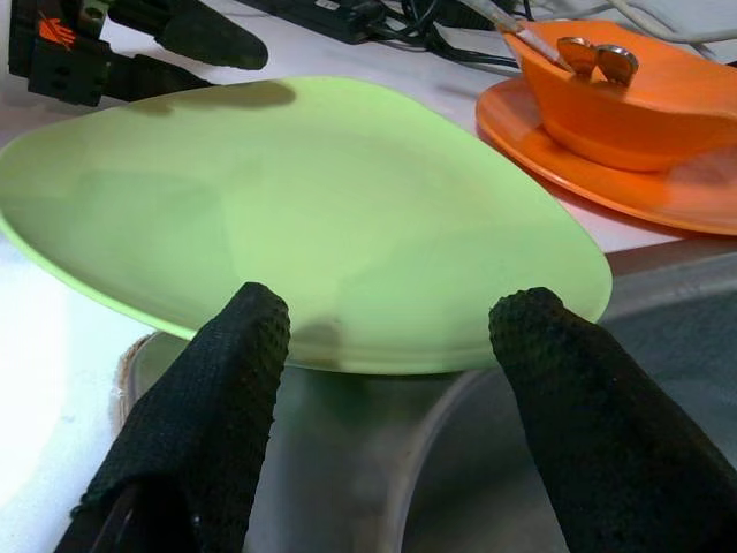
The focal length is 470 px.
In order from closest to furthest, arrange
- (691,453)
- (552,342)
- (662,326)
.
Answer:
(691,453), (552,342), (662,326)

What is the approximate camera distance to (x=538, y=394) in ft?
0.277

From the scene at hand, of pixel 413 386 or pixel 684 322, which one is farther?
pixel 684 322

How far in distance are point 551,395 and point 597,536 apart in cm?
2.2

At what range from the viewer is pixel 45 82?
18.9 cm

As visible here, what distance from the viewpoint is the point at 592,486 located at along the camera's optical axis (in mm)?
68

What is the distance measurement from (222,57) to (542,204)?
167mm

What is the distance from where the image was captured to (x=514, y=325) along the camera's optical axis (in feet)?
0.311

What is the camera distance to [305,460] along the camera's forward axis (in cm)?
11.7

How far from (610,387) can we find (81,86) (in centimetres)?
22.5

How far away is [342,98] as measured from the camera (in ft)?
0.876

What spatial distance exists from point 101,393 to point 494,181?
0.195 metres

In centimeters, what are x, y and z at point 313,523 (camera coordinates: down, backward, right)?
(5.9, -10.7, -1.3)

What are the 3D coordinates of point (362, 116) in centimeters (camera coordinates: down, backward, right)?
(-8.8, -26.3, -0.4)

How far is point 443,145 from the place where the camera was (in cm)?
25.6

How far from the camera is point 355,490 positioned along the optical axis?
11.5 cm

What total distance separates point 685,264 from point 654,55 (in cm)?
20.5

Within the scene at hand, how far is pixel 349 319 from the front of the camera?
149 mm

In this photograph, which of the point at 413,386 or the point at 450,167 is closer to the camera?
the point at 413,386

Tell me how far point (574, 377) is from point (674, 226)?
21.3 centimetres

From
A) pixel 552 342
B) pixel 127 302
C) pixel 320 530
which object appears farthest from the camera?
pixel 127 302

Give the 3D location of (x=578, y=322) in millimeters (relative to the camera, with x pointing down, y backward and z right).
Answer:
(9, -82, 37)
